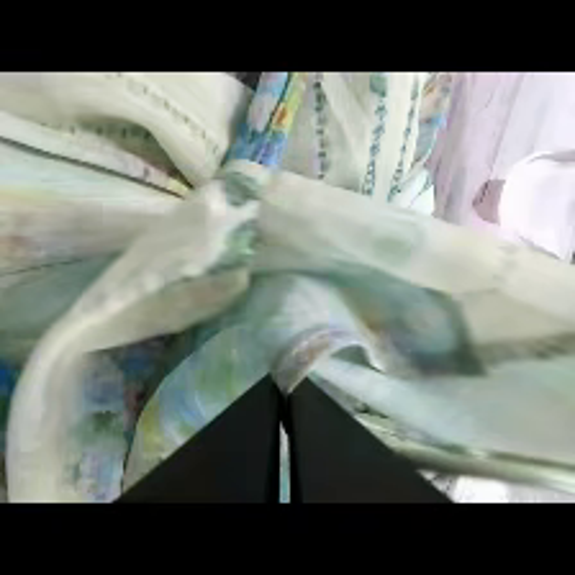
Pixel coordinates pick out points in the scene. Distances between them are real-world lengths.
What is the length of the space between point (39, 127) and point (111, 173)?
0.032 meters

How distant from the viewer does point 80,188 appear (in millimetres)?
218

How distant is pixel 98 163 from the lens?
0.224 metres

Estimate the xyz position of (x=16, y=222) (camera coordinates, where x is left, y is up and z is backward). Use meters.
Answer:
(0.082, 0.025, -0.201)

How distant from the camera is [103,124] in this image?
0.221 m

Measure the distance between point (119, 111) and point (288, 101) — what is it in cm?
7.7

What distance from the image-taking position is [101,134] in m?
0.223

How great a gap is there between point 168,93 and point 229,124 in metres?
0.036

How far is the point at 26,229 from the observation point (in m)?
0.204

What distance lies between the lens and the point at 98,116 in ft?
0.716

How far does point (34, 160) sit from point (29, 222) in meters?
0.021

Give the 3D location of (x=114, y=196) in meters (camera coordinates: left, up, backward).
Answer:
(0.056, 0.037, -0.226)

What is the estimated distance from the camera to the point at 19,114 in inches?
7.85

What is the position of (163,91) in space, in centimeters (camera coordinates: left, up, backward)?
(3.9, 7.7, -23.1)

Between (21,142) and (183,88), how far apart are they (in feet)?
0.220

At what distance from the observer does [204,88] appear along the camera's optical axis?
9.68 inches

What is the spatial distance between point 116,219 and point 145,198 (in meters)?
0.017

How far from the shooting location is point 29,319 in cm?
20.8
